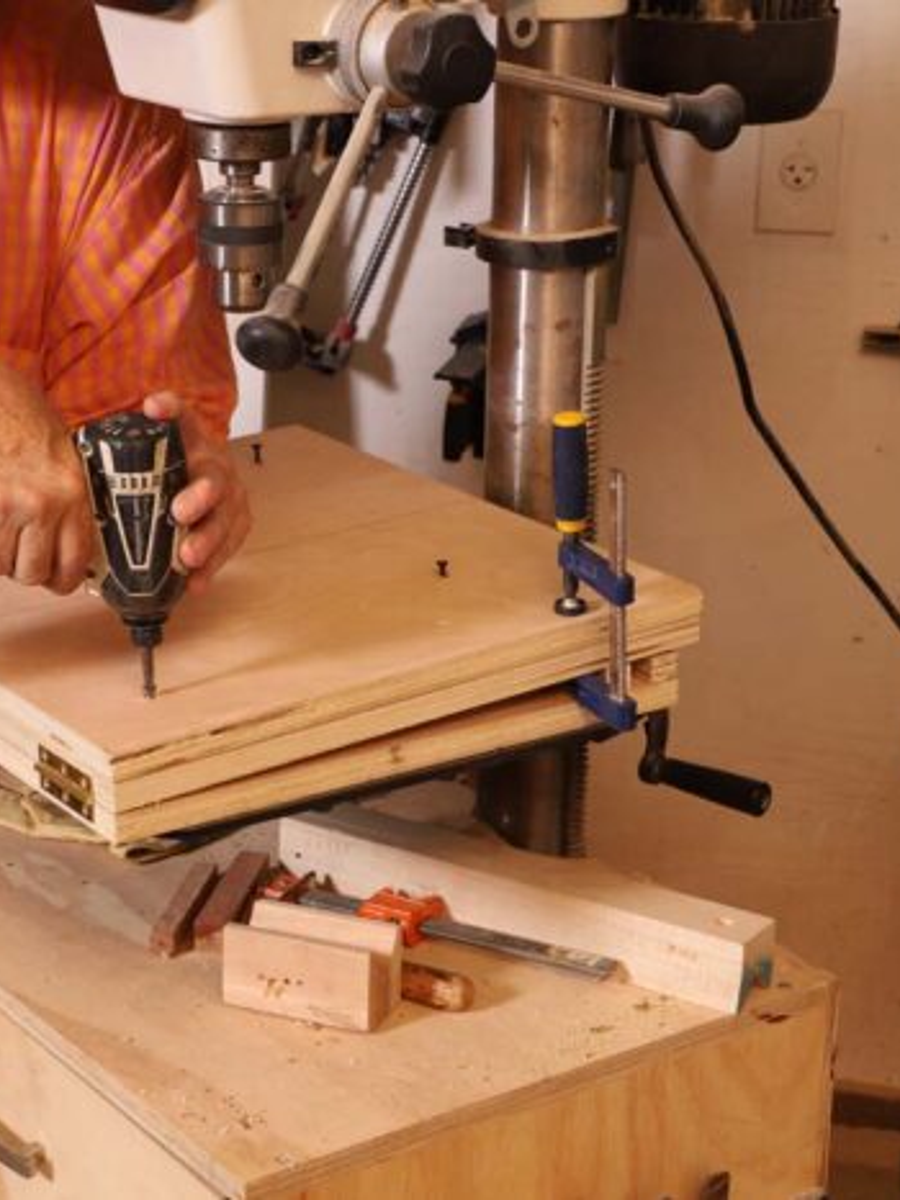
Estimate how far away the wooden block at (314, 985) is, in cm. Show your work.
Edge pixels: (220, 963), (385, 998)
Actual size ≈ 9.0 cm
Apparent size = √((385 − 220)² + (998 − 963)²) = 169 px
Focal length ≈ 2250 px
Distance from the camera = focal length × actual size ÷ apparent size = 2250 × 9.0 ÷ 169 = 119.8 cm
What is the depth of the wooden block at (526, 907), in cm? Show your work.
Edge pixels: (276, 822), (769, 972)
Actual size ≈ 29.6 cm
Apparent size = √((769 − 276)² + (972 − 822)²) = 515 px
Distance from the camera = focal length × actual size ÷ apparent size = 2250 × 29.6 ÷ 515 = 129.3 cm
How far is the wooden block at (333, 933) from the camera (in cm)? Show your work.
Edge pixels: (255, 902), (400, 980)
Actual size ≈ 9.0 cm
Apparent size = √((400 − 255)² + (980 − 902)²) = 165 px
Distance from the camera = focal length × actual size ÷ apparent size = 2250 × 9.0 ÷ 165 = 122.7 cm
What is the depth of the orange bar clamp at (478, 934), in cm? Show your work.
Edge pixels: (301, 895), (621, 972)
Actual size ≈ 18.8 cm
Apparent size = √((621 − 301)² + (972 − 895)²) = 329 px
Distance from the camera = focal length × actual size ÷ apparent size = 2250 × 18.8 ÷ 329 = 128.6 cm
